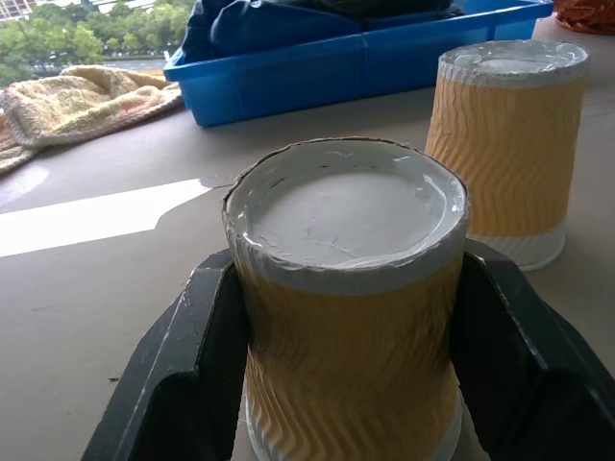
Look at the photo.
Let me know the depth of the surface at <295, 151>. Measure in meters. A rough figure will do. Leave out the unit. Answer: 0.10
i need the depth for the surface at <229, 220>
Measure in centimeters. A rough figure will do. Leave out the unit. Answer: 8
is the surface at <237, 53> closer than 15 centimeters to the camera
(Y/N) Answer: N
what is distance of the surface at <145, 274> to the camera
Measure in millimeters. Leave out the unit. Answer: 197
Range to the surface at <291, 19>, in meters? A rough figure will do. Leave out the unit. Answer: 0.34
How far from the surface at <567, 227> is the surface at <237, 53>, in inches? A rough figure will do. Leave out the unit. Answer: 12
